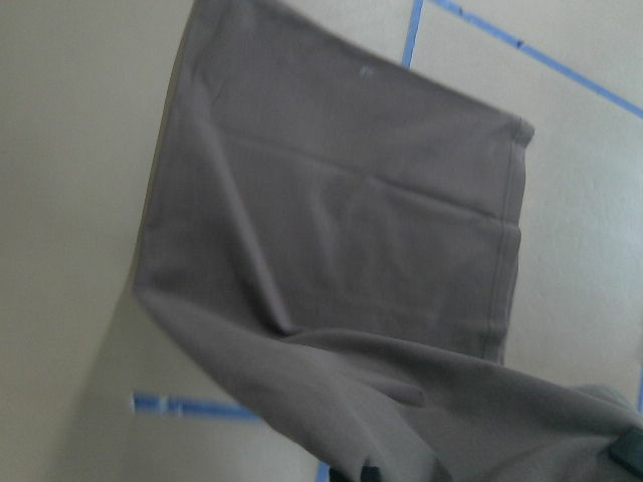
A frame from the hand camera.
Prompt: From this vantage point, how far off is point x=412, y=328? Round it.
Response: 42 centimeters.

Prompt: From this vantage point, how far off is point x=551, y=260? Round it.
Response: 50 centimeters.

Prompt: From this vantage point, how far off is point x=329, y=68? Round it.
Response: 40 centimeters.

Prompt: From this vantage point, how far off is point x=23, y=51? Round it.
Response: 31 centimeters.

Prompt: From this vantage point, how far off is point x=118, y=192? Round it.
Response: 33 centimeters.

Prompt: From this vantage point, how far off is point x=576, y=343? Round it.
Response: 51 centimeters.

